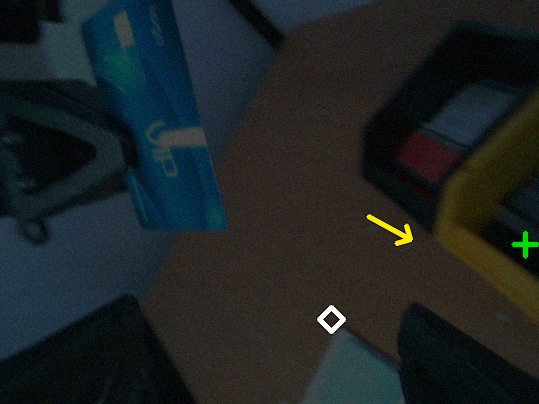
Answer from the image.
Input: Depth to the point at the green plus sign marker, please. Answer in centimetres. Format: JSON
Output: {"answer_cm": 26}
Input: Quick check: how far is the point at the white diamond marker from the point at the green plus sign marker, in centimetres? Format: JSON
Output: {"answer_cm": 20}
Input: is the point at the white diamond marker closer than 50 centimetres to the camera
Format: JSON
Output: {"answer": true}
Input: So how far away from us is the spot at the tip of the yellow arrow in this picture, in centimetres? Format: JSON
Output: {"answer_cm": 35}
